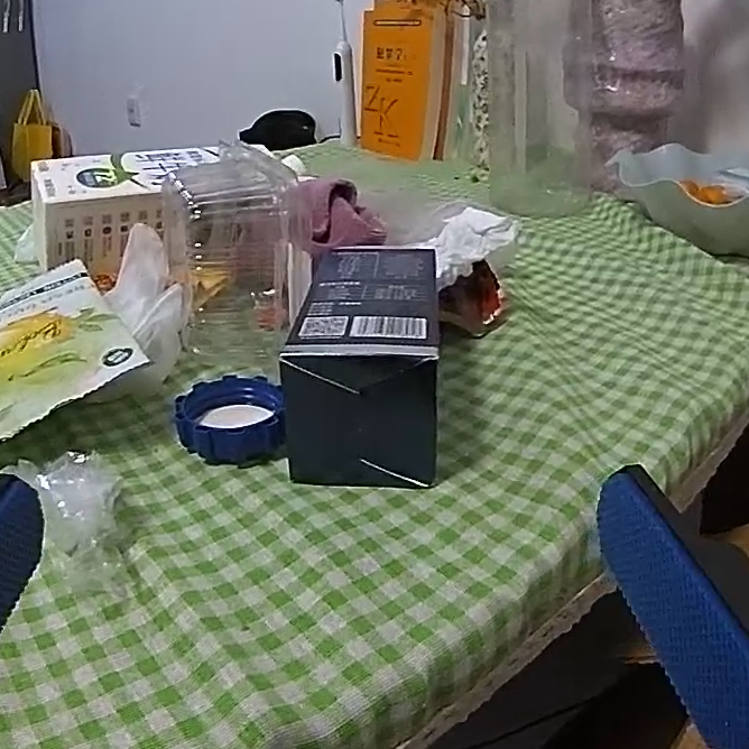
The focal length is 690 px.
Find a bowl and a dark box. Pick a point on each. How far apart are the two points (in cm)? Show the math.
Bowl: at (731, 207), depth: about 44.3 cm
Dark box: at (364, 387), depth: about 25.7 cm
Offset across the image: about 29.9 cm
Depth offset = 44.3 - 25.7 = 18.6 cm
Straight-line distance = sqrt(offset across the image^2 + depth offset^2) = sqrt(29.9^2 + 18.6^2) = 35.2 cm
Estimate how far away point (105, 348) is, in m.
0.320
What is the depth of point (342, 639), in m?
0.196
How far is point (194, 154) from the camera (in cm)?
53.2
